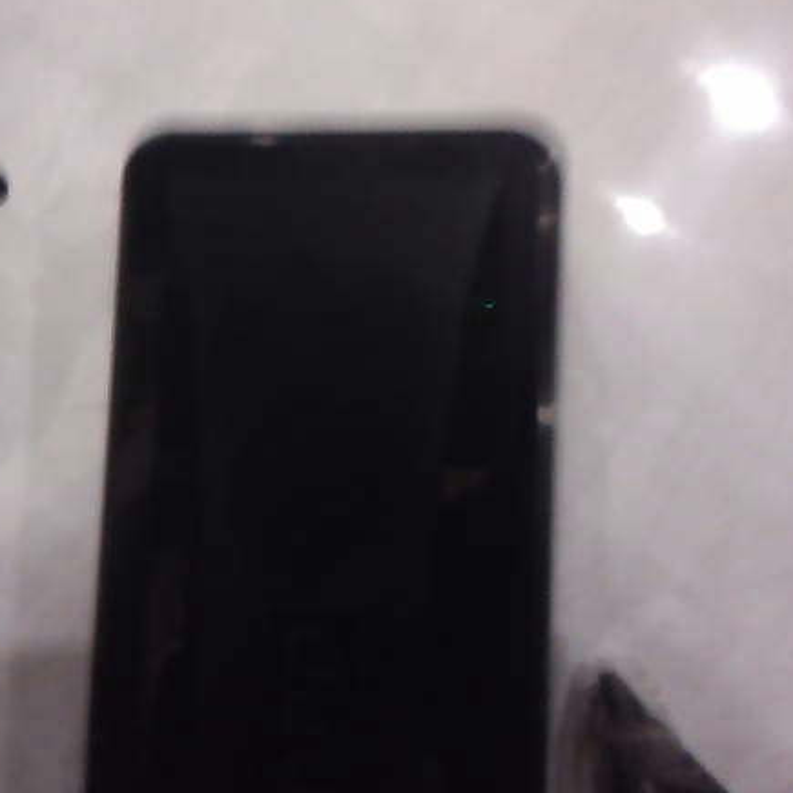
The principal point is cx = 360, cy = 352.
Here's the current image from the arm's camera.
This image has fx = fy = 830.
Input: Using the camera axes x right, y down, z forward, what are the x, y, z coordinates of the black magnetic whiteboard eraser in mm?
Output: -5, 15, 107
